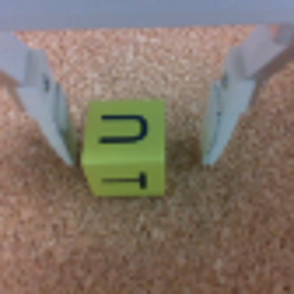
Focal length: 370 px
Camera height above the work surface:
16.5 cm
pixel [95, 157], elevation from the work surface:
3.4 cm
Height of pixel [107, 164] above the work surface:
3.2 cm
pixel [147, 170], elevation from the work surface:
2.7 cm
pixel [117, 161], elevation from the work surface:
3.3 cm
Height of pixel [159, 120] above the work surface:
3.4 cm
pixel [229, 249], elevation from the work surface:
0.0 cm
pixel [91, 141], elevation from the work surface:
3.4 cm
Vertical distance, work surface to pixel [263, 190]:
0.0 cm
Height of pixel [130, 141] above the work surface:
3.4 cm
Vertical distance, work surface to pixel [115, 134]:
3.4 cm
